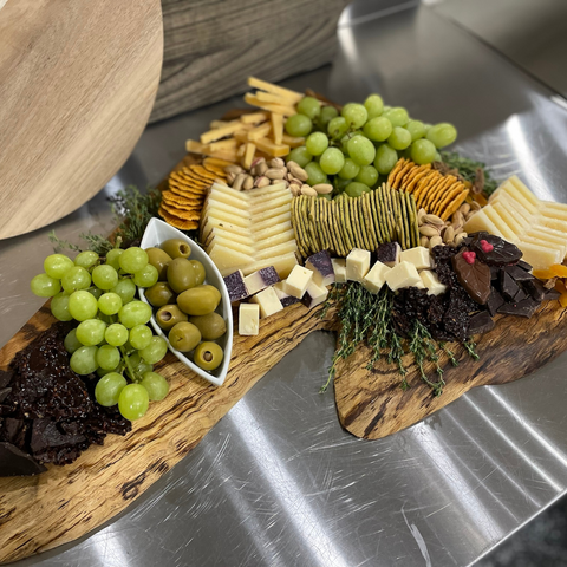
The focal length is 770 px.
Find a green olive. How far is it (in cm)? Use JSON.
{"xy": [200, 300], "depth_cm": 67.1}
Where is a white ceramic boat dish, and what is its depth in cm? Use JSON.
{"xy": [212, 278], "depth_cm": 71.2}
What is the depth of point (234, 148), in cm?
83.8
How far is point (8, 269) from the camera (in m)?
0.774
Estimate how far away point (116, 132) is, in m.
0.778
